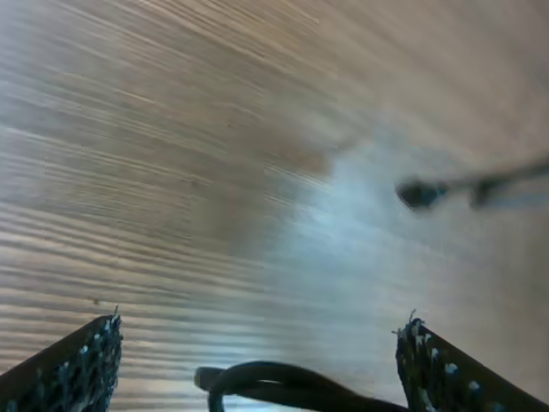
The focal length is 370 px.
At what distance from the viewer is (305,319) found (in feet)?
0.964

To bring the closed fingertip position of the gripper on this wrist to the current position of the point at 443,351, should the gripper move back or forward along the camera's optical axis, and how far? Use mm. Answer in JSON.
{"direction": "back", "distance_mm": 19}

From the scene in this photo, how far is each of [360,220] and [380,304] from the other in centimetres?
8.7

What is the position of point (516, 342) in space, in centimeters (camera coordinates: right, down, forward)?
(29.7, 16.8, 45.8)

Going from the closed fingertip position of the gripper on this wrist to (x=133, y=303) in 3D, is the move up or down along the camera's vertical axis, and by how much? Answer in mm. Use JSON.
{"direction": "down", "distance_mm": 27}

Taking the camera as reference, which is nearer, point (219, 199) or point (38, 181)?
point (38, 181)

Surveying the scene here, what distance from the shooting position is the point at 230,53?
0.723 feet

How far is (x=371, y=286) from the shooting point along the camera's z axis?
1.048 feet

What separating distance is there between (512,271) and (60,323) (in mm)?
442

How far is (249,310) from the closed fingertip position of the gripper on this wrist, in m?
0.178

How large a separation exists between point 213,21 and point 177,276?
156 mm

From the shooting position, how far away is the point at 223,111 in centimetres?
22.6

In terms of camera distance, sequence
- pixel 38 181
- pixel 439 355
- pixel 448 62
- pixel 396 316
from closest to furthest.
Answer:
pixel 439 355
pixel 38 181
pixel 448 62
pixel 396 316

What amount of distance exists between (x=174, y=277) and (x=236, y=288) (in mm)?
45

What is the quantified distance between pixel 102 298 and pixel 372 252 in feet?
0.677

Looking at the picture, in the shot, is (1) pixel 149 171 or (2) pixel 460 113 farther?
(2) pixel 460 113

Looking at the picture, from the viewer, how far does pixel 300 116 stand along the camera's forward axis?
251 mm

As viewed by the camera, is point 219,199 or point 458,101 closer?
point 219,199

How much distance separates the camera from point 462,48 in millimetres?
307

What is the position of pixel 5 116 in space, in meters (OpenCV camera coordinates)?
(-0.132, -0.044, 0.176)

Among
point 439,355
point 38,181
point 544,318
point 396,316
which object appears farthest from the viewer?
point 544,318

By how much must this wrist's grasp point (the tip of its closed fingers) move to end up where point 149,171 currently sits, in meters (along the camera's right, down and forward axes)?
(-0.069, -0.054, 0.119)

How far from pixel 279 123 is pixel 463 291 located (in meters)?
0.275

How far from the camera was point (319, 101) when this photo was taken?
256 millimetres

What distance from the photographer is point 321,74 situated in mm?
252

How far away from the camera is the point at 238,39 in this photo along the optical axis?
8.68 inches

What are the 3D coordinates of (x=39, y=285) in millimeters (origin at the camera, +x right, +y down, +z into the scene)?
(-130, 44, 200)
